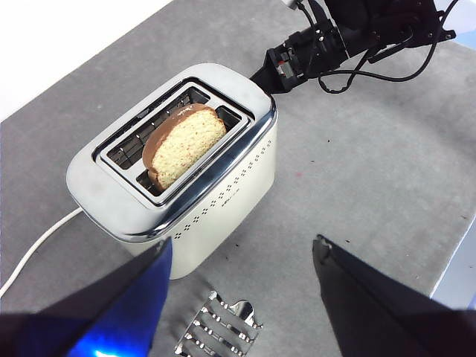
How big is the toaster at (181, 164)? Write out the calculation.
Actual size ≈ 25.1 cm
Endpoints: (111, 235), (259, 88)
Size in the image = √((259 - 111)² + (235 - 88)²) = 209 px
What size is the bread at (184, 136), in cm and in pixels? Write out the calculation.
Actual size ≈ 9.9 cm
Endpoints: (148, 170), (213, 110)
Size in the image = √((213 - 148)² + (170 - 110)²) = 88 px
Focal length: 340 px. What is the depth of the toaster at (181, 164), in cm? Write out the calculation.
Depth = focal length · actual size / size in the image = 340 · 25.1 / 209 = 40.8 cm
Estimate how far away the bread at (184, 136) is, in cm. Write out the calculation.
Depth = focal length · actual size / size in the image = 340 · 9.9 / 88 = 38.2 cm
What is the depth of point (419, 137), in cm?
60.0
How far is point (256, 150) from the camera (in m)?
0.410
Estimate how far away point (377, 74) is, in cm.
67.5
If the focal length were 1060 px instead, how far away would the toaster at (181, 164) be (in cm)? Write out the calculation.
Depth = focal length · actual size / size in the image = 1060 · 25.1 / 209 = 127.3 cm
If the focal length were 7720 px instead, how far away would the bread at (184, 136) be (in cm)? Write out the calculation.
Depth = focal length · actual size / size in the image = 7720 · 9.9 / 88 = 868.5 cm
